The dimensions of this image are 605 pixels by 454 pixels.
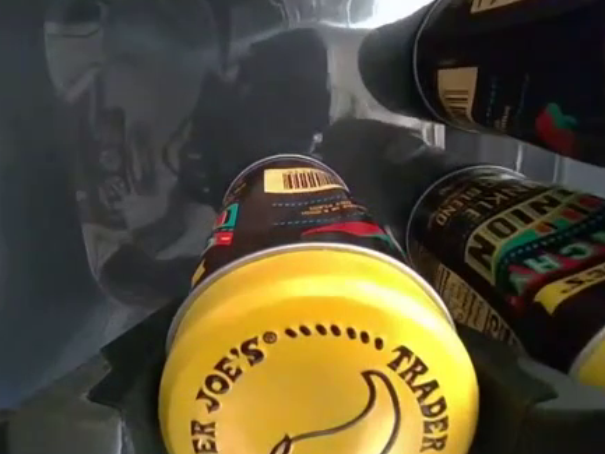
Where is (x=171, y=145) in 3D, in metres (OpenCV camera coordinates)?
(-0.048, -0.030, 0.161)

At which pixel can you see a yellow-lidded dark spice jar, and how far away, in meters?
[317, 359], 0.062 meters

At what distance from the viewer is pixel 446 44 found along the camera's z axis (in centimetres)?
13.1

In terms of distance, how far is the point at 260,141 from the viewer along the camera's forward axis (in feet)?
0.532

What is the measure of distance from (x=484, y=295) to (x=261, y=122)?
0.091 m

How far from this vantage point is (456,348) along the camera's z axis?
65 millimetres

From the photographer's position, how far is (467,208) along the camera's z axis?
0.141 metres

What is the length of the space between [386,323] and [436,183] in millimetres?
115

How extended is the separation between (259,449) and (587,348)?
0.059m

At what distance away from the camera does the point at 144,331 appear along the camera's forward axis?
8.0 centimetres

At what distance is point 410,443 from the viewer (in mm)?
66

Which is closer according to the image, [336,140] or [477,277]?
[477,277]

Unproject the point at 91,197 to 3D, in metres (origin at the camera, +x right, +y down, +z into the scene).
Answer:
(-0.079, -0.011, 0.161)

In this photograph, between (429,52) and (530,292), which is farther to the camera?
(429,52)

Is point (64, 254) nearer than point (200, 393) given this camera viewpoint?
No

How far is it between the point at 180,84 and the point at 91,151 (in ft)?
0.135

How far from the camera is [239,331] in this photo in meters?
0.060

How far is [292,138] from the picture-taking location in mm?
163
